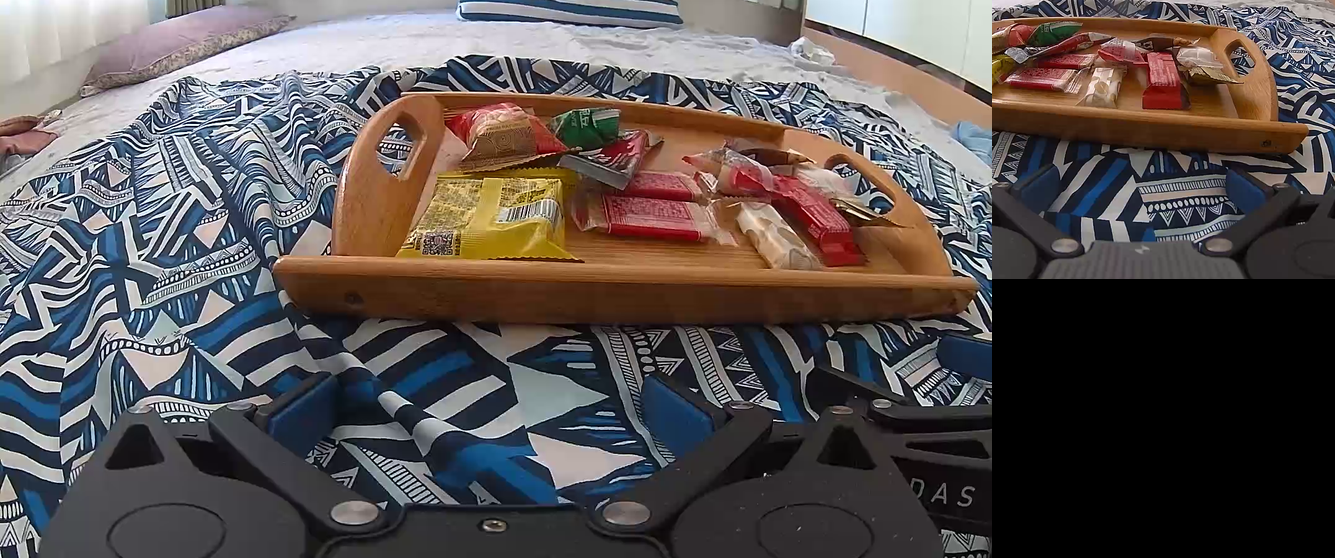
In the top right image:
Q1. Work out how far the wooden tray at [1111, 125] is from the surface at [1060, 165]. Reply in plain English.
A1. About 4.2 cm.

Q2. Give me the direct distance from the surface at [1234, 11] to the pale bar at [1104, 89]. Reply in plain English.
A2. The distance is about 49.2 cm.

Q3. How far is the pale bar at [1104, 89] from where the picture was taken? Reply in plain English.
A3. I'd say 19.2 cm.

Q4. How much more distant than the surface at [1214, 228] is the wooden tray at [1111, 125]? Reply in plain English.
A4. 3.7 cm.

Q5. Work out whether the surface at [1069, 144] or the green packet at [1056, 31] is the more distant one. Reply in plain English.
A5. The farther one is the green packet at [1056, 31].

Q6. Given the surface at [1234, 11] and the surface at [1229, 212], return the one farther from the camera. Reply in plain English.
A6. The surface at [1234, 11] is the more distant one.

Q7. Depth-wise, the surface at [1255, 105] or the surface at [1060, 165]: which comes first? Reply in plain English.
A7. I'd say the surface at [1060, 165].

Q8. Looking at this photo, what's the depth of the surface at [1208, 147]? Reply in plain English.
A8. About 17.4 cm from the camera.

